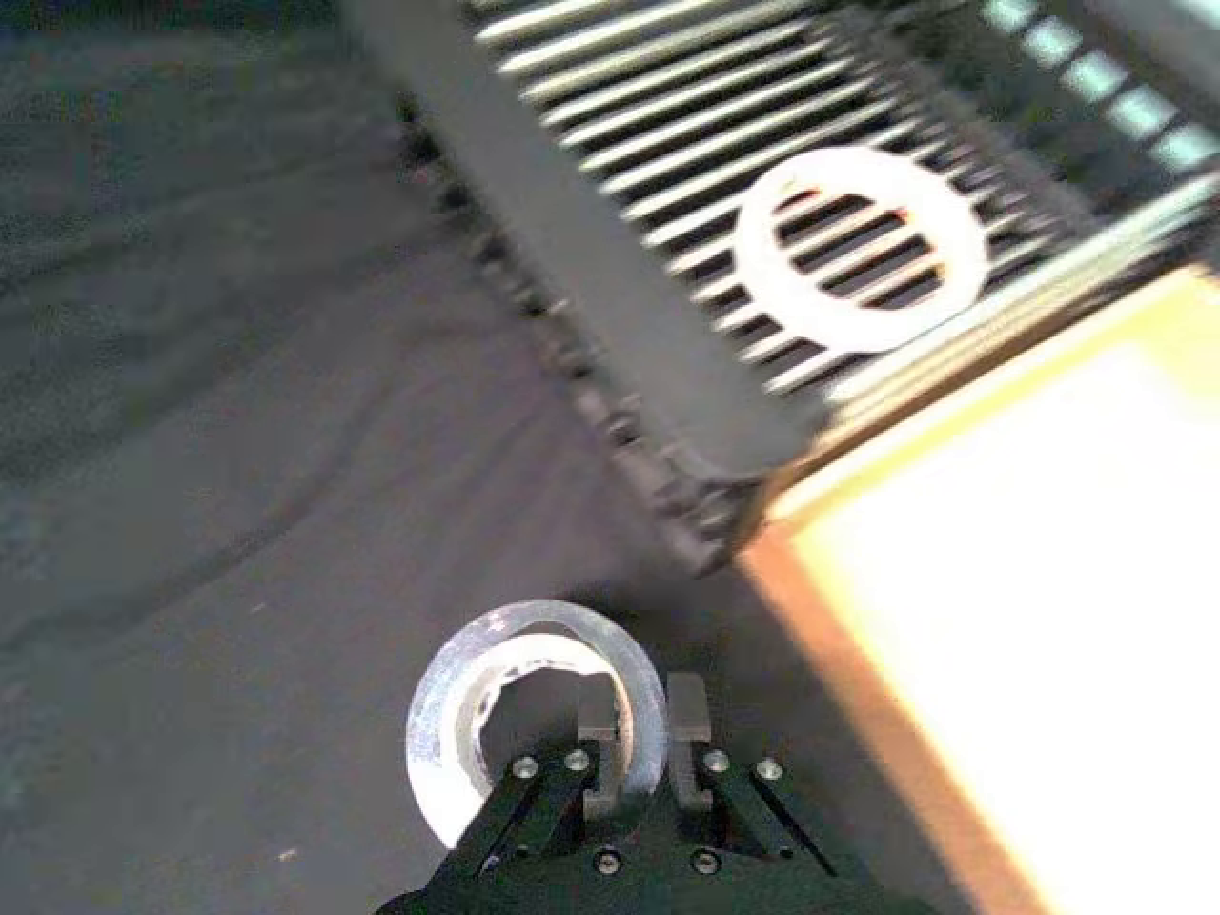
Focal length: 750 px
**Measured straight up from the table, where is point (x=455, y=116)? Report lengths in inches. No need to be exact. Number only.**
3

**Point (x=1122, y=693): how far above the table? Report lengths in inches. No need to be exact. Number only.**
0

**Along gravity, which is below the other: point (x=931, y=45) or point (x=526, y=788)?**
point (x=931, y=45)

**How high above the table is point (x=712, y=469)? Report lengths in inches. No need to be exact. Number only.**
3

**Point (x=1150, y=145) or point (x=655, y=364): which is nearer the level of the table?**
point (x=1150, y=145)

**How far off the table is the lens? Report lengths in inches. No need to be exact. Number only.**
9

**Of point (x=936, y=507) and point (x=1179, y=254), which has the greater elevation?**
point (x=1179, y=254)

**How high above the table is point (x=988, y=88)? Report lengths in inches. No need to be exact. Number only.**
1

